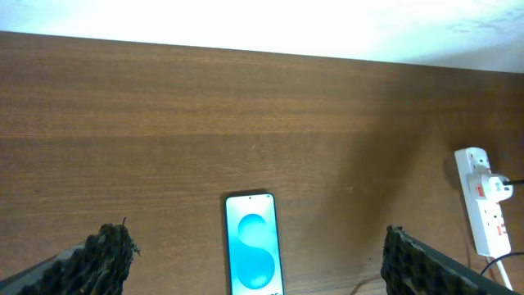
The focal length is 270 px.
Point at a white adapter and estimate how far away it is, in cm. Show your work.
Position in the image: (485, 189)
Opposite edges: (478, 149), (502, 254)
Apparent span = sqrt((502 - 478)**2 + (254 - 149)**2) = 108 px
Physical span ~ 20.2 cm
Depth = focal length * physical span / apparent span = 270 * 20.2 / 108 = 50.5 cm
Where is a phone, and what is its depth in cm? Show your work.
Position in the image: (254, 247)
Opposite edges: (228, 248), (278, 243)
Apparent span = sqrt((278 - 228)**2 + (248 - 243)**2) = 50 px
Physical span ~ 7.4 cm
Depth = focal length * physical span / apparent span = 270 * 7.4 / 50 = 40.0 cm
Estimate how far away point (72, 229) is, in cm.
33.1
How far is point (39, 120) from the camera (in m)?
0.348
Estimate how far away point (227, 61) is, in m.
0.446
